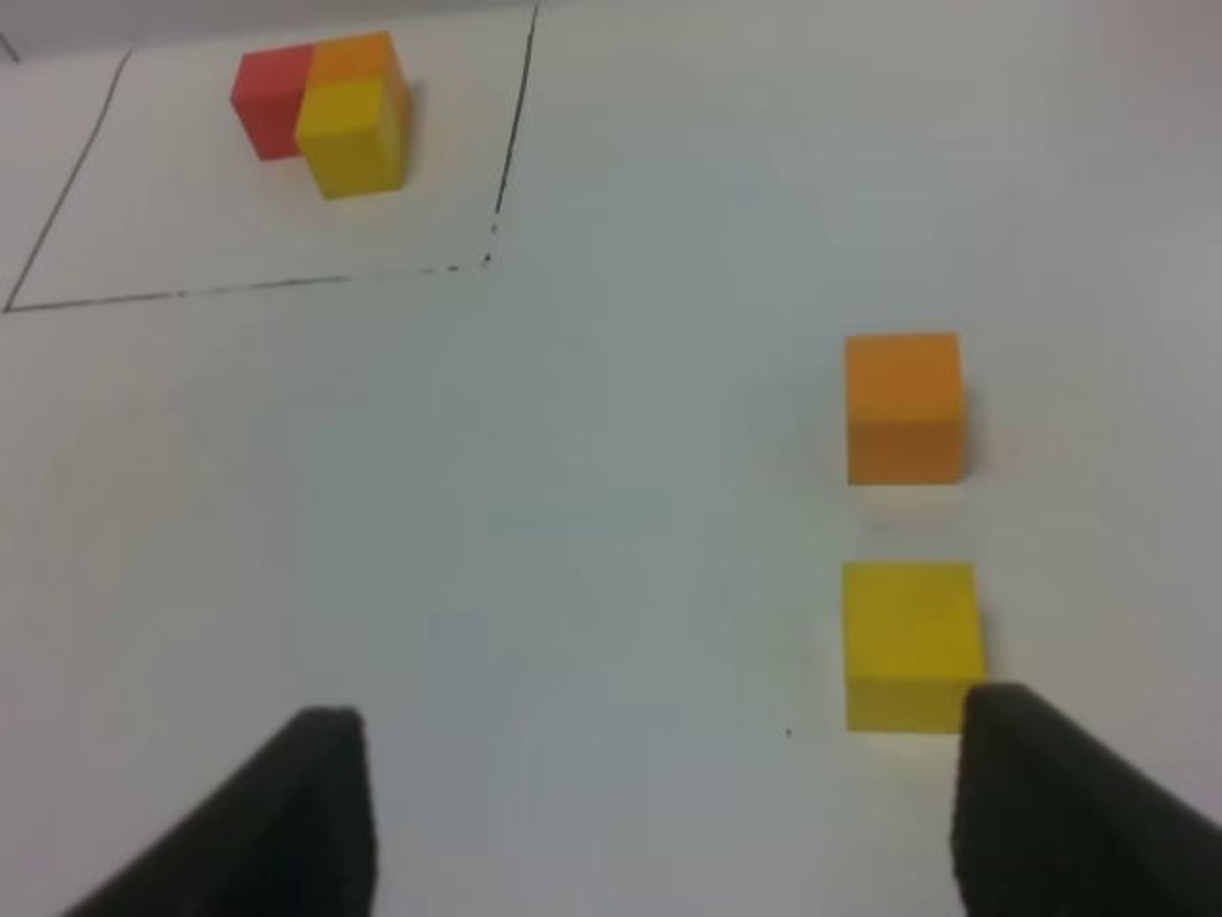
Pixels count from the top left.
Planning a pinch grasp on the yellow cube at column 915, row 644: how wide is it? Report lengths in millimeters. ~41 millimeters
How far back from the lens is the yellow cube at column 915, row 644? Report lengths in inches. ~13.9 inches
